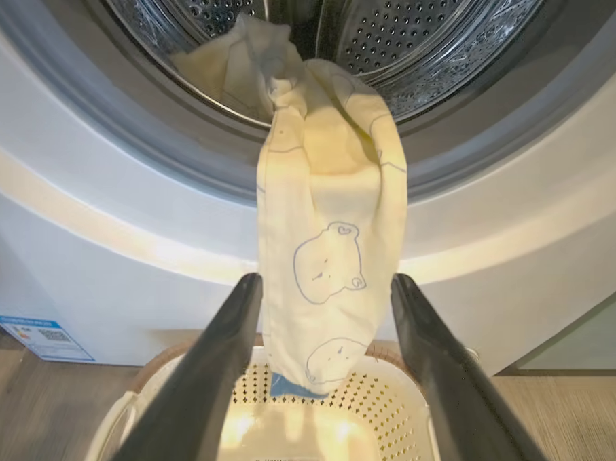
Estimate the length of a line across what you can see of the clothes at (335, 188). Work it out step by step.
Real size ≈ 10.2 cm
Endpoints: (256, 212), (408, 168)
Size in pixels = √((408 - 256)² + (212 - 168)²) = 158 px
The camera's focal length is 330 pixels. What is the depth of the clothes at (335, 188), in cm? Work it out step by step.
Distance from the camera = focal length × real size / size in pixels = 330 × 10.2 / 158 = 21.3 cm
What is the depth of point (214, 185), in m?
0.223
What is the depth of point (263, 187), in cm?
20.8
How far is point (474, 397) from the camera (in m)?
0.063
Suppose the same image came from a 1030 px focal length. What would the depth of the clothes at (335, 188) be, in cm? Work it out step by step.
Distance from the camera = focal length × real size / size in pixels = 1030 × 10.2 / 158 = 66.5 cm
